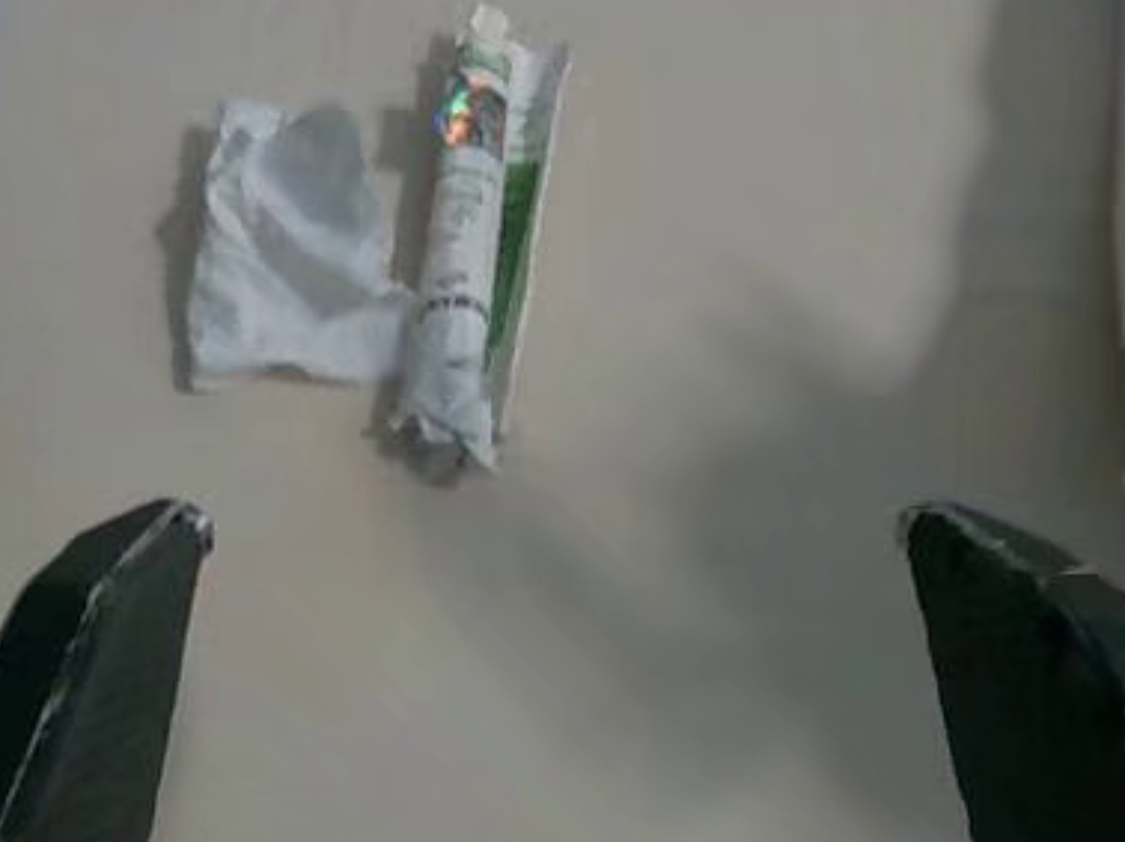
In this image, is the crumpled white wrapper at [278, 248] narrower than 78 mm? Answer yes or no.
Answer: Yes.
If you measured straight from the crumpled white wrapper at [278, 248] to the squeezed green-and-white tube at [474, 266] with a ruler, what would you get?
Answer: 53 mm.
